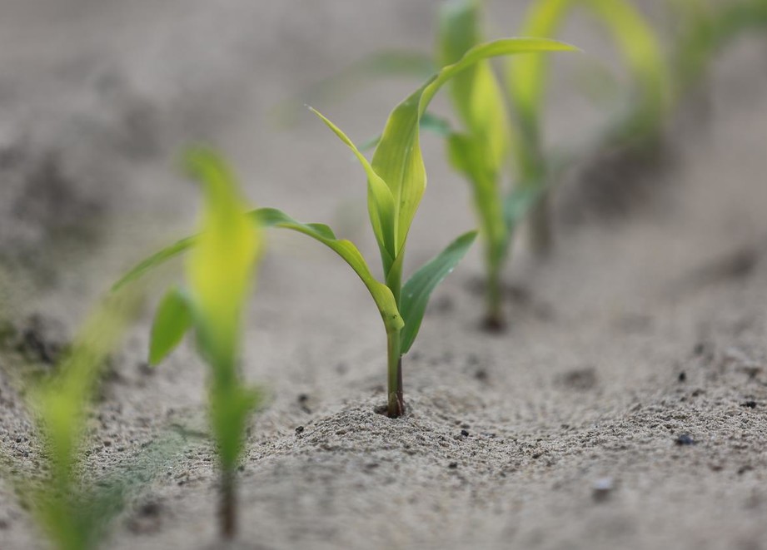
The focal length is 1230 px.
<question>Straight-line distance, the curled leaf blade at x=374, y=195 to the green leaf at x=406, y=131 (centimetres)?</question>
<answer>2.5</answer>
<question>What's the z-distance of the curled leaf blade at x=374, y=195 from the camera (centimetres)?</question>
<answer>38.5</answer>
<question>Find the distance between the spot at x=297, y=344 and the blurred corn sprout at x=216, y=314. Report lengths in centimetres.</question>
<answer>21.2</answer>
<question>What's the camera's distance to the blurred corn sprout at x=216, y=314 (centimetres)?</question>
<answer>32.8</answer>
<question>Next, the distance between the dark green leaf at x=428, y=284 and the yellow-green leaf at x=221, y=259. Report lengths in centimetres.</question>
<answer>10.1</answer>
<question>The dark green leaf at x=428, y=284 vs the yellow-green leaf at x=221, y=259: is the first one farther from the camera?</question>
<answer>Yes.</answer>
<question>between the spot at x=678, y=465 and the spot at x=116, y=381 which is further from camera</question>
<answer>spot at x=116, y=381</answer>
